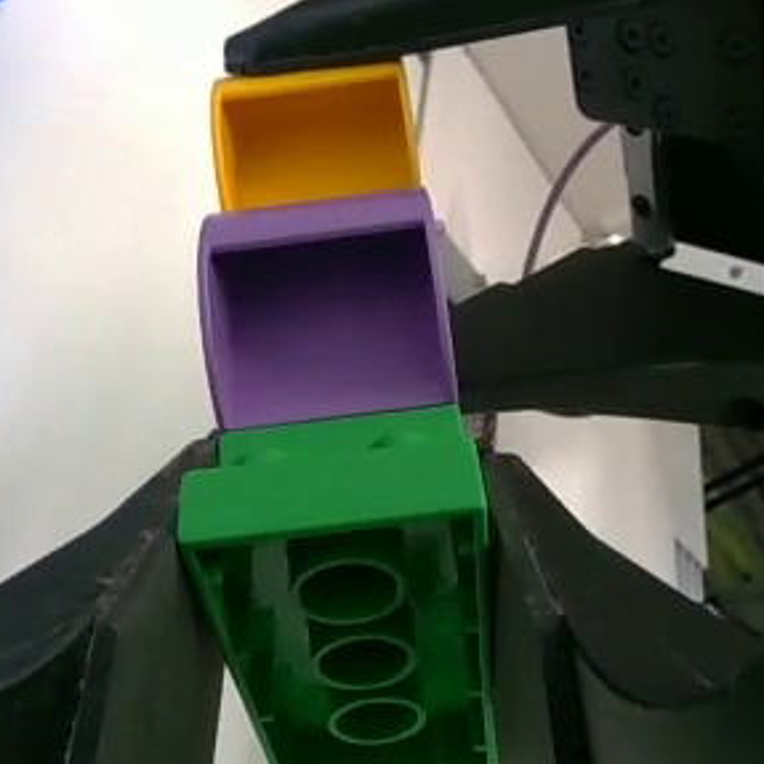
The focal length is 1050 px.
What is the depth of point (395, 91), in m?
0.167
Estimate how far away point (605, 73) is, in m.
0.221
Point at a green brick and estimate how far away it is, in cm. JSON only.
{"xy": [331, 539], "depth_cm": 12.0}
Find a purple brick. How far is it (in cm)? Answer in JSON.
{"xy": [320, 296], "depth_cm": 14.8}
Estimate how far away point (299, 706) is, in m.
0.142
